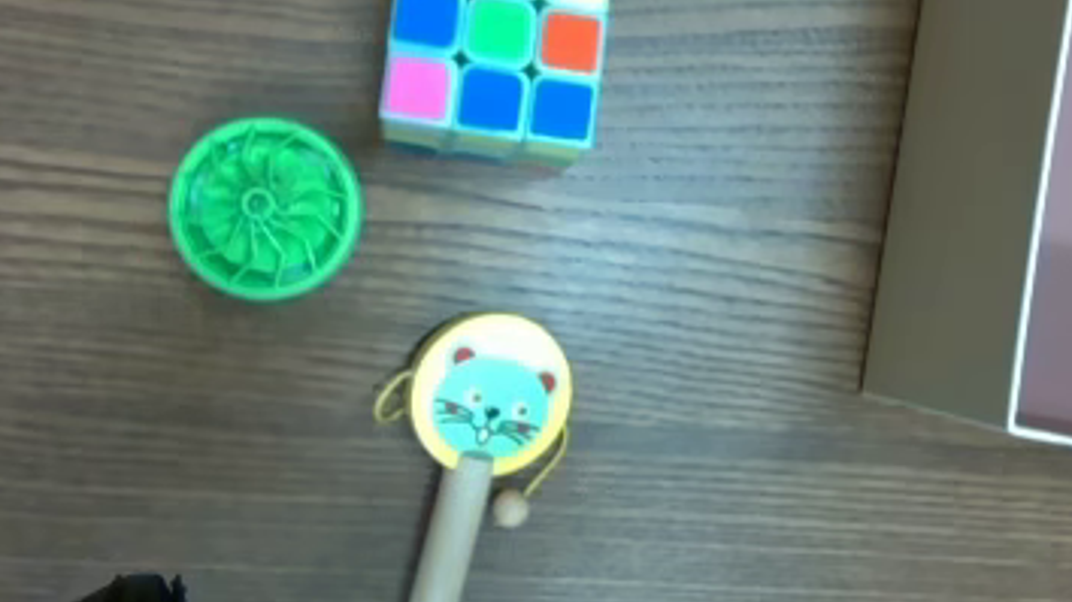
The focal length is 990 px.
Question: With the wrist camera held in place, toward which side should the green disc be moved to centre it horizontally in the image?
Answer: Right

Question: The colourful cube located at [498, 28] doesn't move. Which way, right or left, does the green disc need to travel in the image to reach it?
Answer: Right

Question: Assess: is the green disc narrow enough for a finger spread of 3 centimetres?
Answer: No

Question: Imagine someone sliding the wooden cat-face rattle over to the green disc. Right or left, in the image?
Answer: Left

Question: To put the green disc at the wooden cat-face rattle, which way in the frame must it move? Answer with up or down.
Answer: Down

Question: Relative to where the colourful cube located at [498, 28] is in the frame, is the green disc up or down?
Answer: Down

